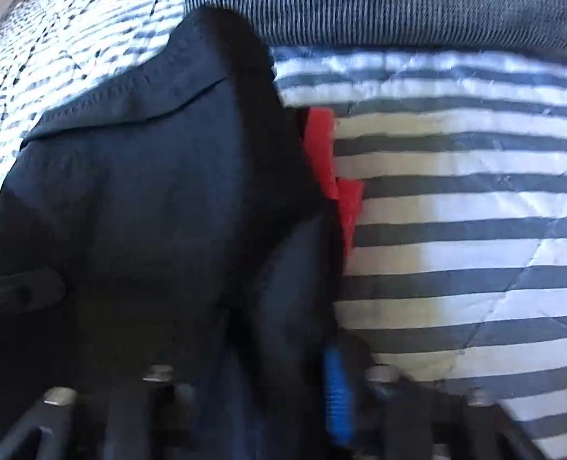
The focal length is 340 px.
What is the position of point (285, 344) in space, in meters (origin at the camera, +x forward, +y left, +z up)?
(0.104, -0.001, -0.037)

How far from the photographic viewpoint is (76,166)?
5.65 inches

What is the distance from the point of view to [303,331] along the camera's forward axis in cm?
10.5

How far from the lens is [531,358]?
93mm

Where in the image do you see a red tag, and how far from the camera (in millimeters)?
[320,142], 132 millimeters

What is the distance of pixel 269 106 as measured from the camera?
0.126 meters

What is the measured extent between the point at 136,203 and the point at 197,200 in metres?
0.031

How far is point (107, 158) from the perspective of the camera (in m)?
0.143

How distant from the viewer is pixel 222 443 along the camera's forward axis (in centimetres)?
9.9

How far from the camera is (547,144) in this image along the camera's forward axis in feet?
0.382

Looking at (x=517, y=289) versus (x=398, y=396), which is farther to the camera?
(x=517, y=289)

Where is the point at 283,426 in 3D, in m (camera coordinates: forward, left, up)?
(0.093, -0.001, -0.061)

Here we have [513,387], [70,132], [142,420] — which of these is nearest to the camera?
[142,420]

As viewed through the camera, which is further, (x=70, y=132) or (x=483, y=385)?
(x=70, y=132)

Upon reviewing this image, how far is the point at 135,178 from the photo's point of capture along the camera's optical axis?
138 mm

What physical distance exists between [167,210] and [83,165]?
5.7cm

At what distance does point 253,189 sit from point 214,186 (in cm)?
1.8

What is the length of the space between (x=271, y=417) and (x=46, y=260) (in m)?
0.124
